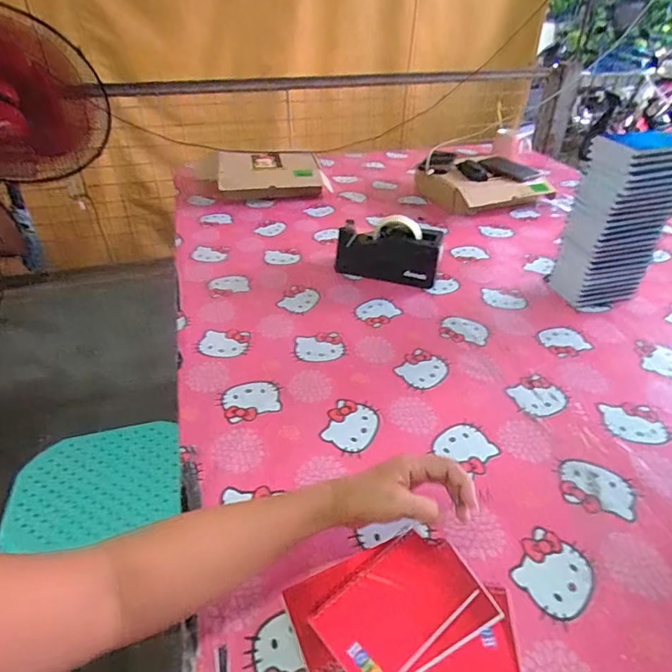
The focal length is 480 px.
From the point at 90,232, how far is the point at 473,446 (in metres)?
1.604

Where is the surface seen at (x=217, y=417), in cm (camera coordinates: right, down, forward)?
(-15.7, 10.8, 64.4)

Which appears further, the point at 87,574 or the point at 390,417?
the point at 390,417

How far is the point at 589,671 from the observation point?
0.413 metres

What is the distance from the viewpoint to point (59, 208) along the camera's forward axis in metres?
1.616

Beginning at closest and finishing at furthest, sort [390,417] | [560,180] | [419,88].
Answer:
[390,417], [560,180], [419,88]

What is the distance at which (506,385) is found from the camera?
2.288 feet

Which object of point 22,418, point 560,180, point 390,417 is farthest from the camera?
point 22,418

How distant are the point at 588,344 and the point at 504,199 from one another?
1.876 feet

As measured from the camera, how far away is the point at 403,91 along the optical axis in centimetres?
163.3

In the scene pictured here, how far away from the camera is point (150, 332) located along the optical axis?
1.819 meters

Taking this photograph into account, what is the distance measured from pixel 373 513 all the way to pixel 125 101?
4.857ft

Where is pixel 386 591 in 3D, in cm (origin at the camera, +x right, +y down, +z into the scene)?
(4.6, 22.8, 43.1)

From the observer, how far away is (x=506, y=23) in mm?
2025

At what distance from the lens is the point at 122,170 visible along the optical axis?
1.563 meters

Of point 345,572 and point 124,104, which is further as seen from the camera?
point 124,104

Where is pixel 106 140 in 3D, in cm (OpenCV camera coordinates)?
(-65.7, -56.1, 136.3)

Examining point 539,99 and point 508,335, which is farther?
point 539,99

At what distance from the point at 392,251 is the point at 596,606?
631mm

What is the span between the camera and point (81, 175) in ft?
5.029

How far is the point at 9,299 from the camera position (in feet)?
5.378

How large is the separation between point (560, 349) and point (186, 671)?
2.157ft

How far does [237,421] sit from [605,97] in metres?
2.005
